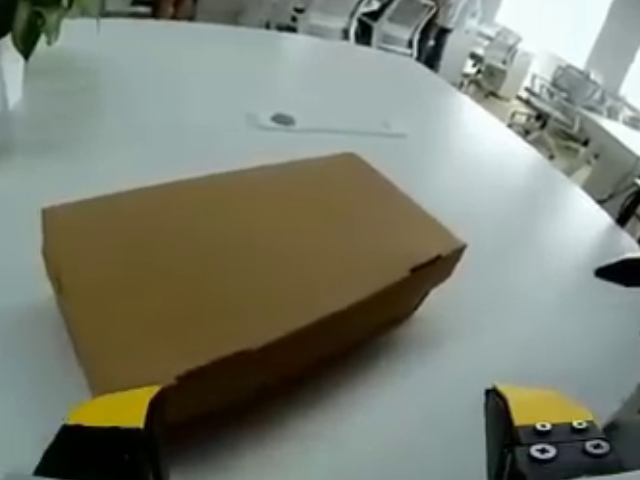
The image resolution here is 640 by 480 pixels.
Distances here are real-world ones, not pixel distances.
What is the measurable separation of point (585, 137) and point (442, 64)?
1696 millimetres

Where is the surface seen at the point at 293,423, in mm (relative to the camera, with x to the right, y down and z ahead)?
(-20, 134, 277)

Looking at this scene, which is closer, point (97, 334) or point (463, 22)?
point (97, 334)

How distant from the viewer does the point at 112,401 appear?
0.305ft

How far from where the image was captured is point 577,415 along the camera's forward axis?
0.260 feet

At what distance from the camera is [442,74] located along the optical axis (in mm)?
3929

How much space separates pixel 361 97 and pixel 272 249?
63.5 centimetres

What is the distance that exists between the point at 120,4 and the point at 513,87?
4.43 meters

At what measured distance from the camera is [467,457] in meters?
0.28

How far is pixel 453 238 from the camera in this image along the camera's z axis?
0.34 metres

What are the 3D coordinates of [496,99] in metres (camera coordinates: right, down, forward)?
(2.147, -1.693, 4.414)

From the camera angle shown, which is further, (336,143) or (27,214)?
(336,143)

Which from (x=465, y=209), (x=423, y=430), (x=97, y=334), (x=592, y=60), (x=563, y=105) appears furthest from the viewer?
(x=592, y=60)

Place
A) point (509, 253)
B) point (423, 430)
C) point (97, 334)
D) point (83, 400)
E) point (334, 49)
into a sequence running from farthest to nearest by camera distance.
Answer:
point (334, 49) > point (509, 253) > point (423, 430) > point (83, 400) > point (97, 334)

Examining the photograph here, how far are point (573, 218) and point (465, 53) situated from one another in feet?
13.07

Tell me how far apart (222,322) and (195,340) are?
0.063 ft

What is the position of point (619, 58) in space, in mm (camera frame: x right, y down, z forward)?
(3631, -2136, 3571)

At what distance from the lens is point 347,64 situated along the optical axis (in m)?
1.00

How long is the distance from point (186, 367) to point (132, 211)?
0.12 meters

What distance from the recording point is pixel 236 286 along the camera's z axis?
23.7 centimetres

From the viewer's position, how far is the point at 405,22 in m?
2.82

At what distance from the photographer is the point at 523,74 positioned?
432.8cm

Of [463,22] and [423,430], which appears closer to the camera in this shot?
[423,430]
